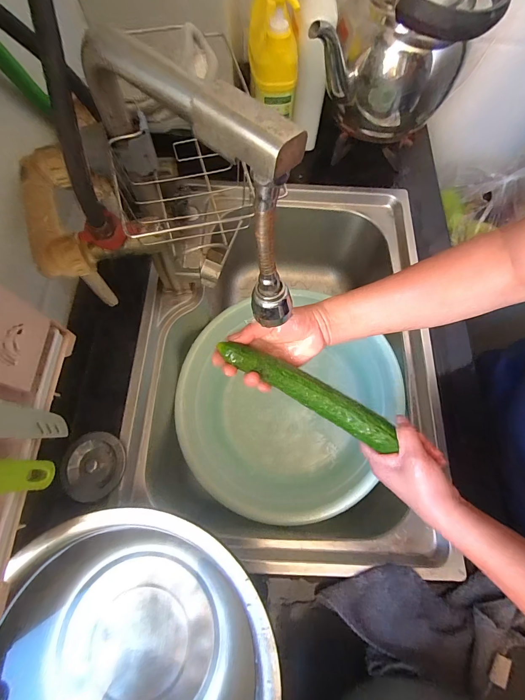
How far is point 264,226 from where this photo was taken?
0.21 metres

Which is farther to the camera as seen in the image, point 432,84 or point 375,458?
point 432,84

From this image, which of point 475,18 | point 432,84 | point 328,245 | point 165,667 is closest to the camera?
point 165,667

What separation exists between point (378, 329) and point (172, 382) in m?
0.35

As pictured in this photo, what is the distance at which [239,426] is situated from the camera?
1.936ft

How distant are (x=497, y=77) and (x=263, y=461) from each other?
36.39 inches

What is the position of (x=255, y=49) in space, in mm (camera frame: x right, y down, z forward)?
(-9, -402, 413)

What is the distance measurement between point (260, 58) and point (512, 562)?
0.63m

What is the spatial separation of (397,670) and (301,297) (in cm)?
50.4

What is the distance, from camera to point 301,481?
0.54m

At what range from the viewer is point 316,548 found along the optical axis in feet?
1.30

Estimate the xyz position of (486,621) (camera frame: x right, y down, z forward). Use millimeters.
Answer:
(247, 299, 341)

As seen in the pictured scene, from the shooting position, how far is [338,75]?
0.47m

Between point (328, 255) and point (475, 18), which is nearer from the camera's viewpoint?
point (475, 18)

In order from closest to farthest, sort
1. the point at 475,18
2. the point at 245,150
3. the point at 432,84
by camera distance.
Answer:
the point at 245,150
the point at 475,18
the point at 432,84

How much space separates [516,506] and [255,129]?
54.5cm

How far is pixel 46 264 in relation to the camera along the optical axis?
28.5 centimetres

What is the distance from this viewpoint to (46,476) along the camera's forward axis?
10.09 inches

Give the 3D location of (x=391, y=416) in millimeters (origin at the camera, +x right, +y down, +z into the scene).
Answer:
(200, 103, 478)

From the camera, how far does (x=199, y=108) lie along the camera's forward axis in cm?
17.4

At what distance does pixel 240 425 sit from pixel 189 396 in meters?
0.11

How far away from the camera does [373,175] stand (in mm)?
609

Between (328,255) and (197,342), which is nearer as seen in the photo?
(197,342)
